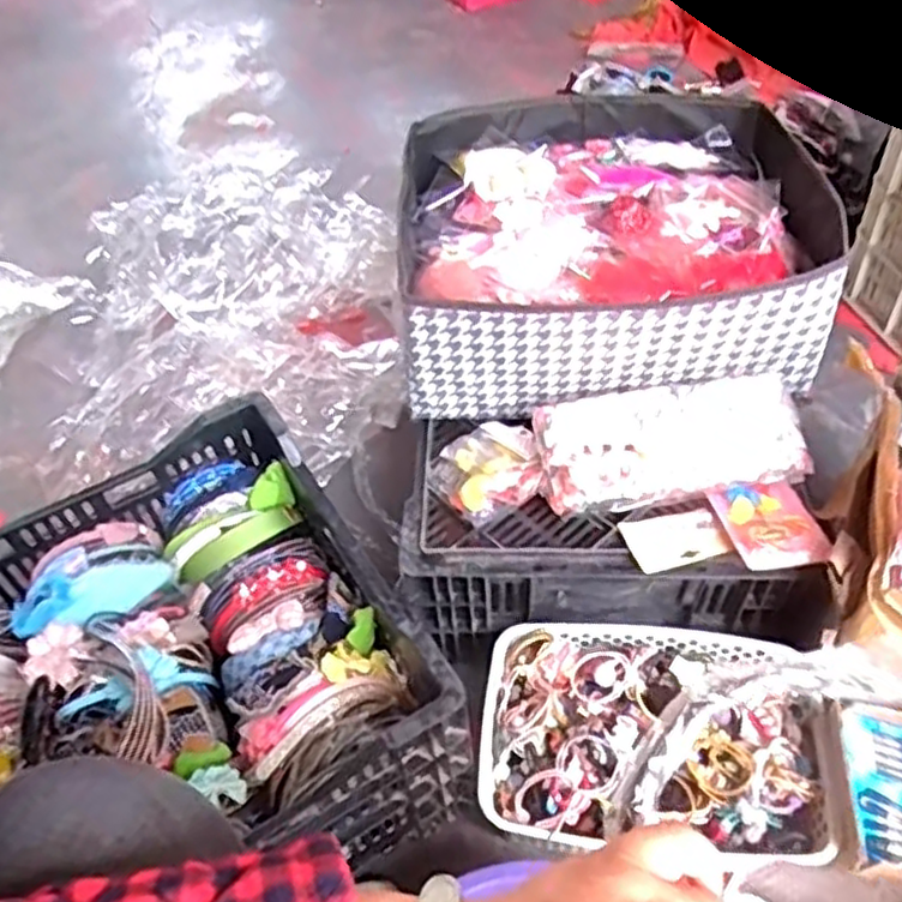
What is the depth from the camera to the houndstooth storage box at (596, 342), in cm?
85.6
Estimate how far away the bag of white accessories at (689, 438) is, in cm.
74.8
